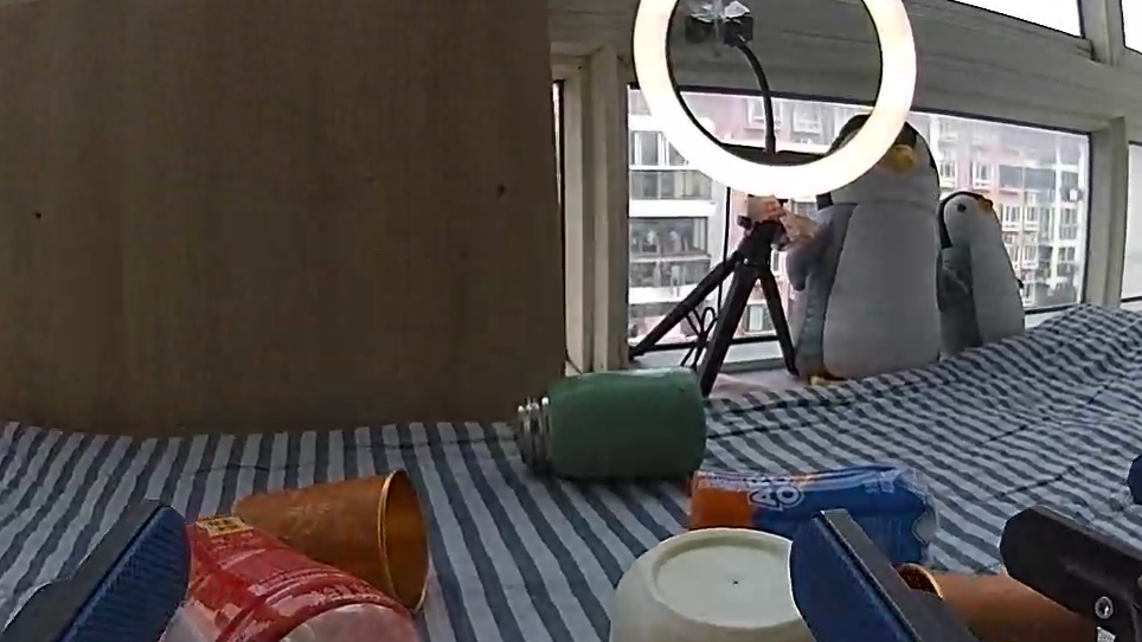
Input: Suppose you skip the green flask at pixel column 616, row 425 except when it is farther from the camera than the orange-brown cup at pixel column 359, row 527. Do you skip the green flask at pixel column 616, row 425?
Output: no
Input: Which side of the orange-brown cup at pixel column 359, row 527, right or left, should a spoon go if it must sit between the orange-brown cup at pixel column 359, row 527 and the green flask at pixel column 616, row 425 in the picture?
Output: right
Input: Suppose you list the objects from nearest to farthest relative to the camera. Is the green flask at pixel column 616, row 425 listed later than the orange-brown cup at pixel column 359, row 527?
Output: yes
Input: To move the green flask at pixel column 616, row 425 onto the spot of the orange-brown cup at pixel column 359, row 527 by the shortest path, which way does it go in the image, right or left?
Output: left
